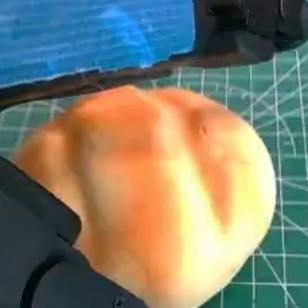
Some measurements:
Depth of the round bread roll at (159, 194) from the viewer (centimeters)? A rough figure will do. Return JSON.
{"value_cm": 13}
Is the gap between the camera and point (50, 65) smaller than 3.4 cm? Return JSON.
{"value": false}
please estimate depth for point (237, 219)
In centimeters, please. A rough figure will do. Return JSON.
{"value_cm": 14}
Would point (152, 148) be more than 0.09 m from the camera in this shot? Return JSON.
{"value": true}
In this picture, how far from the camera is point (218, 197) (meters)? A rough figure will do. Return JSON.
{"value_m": 0.13}
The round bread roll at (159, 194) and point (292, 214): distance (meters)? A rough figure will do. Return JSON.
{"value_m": 0.06}
